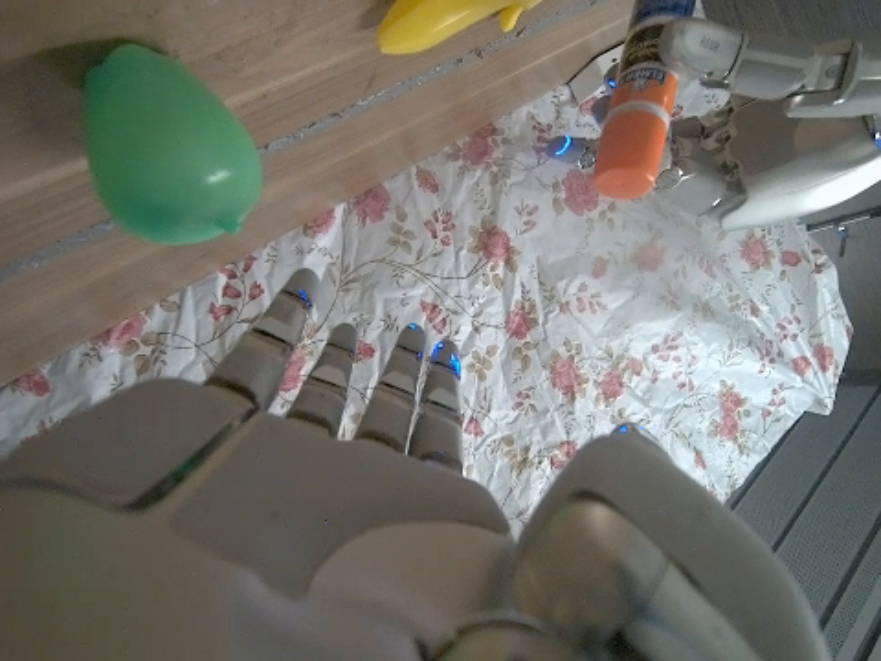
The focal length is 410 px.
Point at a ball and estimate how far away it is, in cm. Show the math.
Position in the image: (169, 142)
Edges: (105, 208), (216, 97)
Size in pixels = √((216 − 105)² + (208 − 97)²) = 157 px
Real size ≈ 6.5 cm
Distance from the camera = focal length × real size / size in pixels = 410 × 6.5 / 157 = 17.0 cm
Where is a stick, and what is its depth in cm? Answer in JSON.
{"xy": [639, 107], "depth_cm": 17.8}
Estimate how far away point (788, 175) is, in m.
0.221
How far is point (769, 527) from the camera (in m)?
1.398
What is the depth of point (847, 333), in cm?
94.2
